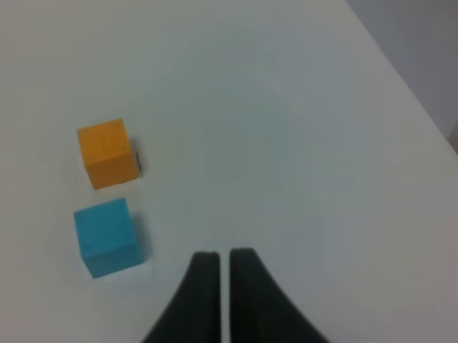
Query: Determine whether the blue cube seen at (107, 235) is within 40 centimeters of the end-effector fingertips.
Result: Yes
